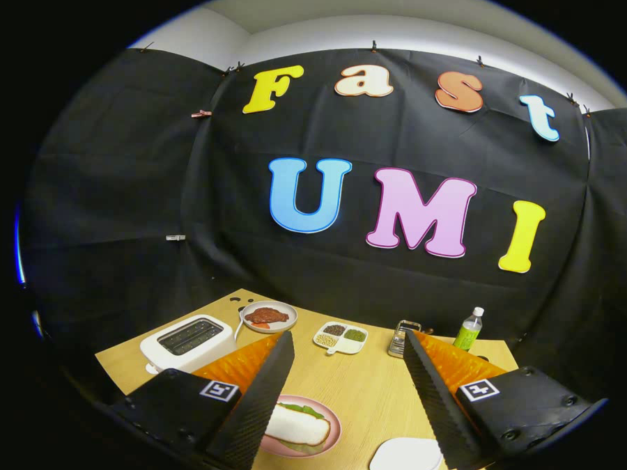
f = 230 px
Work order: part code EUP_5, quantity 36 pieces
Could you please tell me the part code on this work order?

EUP_5

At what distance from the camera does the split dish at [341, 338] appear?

About 62.8 centimetres

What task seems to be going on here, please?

Preparing or arranging food

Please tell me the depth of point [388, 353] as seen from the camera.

About 56.4 centimetres

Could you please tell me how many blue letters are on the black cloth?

Two blue letters

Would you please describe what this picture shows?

A two-fingered gripper is held over a wooden table with food, dishes, a white appliance and a bottle, in front of a black cloth with colourful letters on it.

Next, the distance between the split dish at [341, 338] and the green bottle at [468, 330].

About 38.3 centimetres

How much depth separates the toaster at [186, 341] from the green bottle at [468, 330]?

About 12.0 centimetres

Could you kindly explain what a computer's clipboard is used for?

It temporarily holds copied or cut content so that it can be pasted elsewhere.

